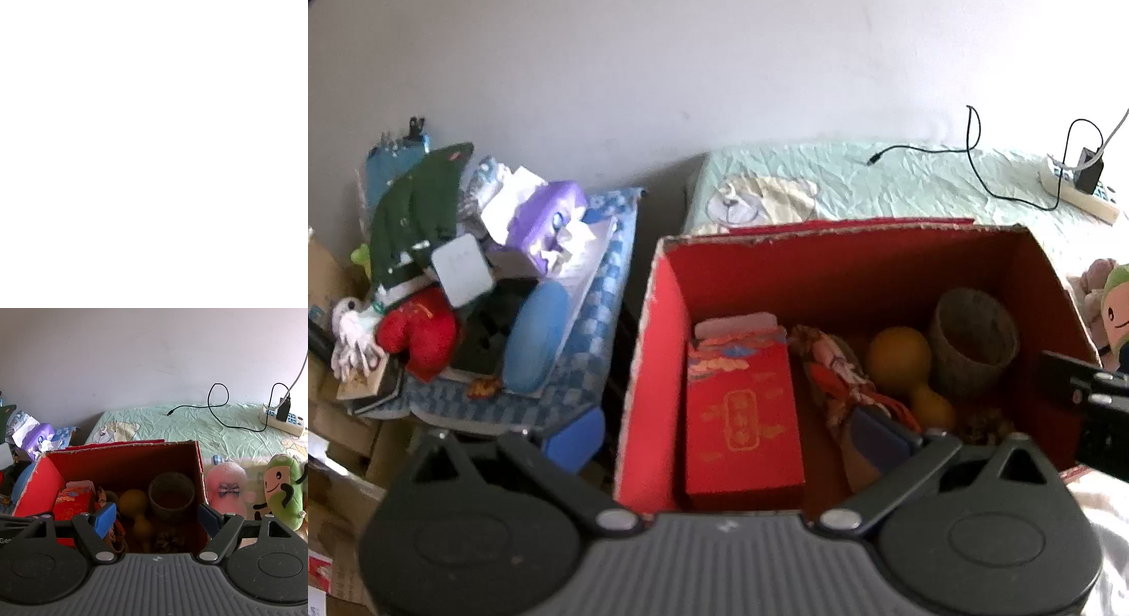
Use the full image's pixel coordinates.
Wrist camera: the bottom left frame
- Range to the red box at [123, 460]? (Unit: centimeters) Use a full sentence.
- Looking through the camera, the red box at [123, 460] is about 31.1 cm away.
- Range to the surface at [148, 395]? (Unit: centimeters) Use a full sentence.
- Looking through the camera, the surface at [148, 395] is about 62.0 cm away.
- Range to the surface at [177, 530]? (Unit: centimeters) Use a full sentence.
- Looking through the camera, the surface at [177, 530] is about 27.6 cm away.
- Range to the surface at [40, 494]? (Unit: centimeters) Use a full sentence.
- Looking through the camera, the surface at [40, 494] is about 28.4 cm away.
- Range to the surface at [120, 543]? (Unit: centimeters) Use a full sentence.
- Looking through the camera, the surface at [120, 543] is about 25.3 cm away.
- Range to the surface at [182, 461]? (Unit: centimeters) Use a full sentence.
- Looking through the camera, the surface at [182, 461] is about 30.4 cm away.
